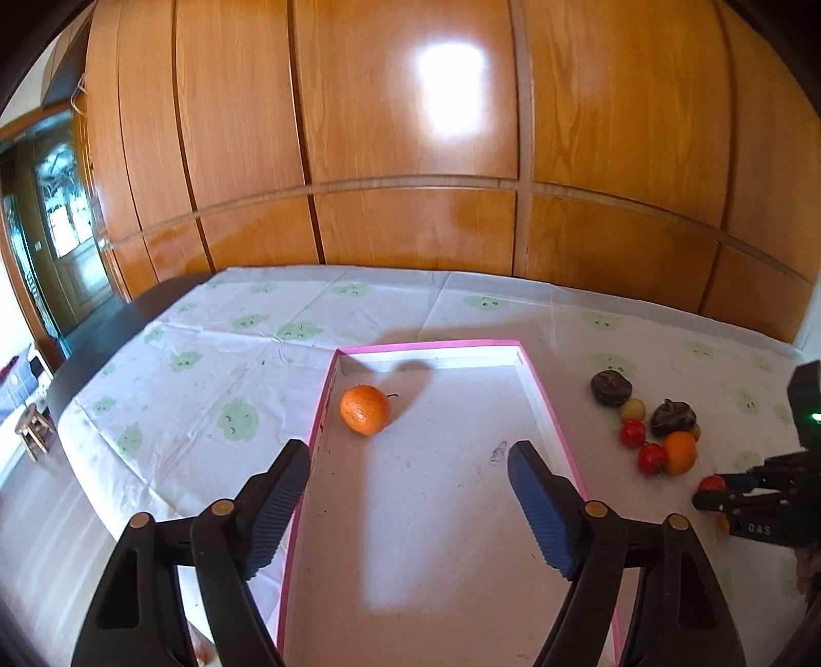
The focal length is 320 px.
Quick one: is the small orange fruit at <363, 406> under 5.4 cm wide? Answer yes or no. yes
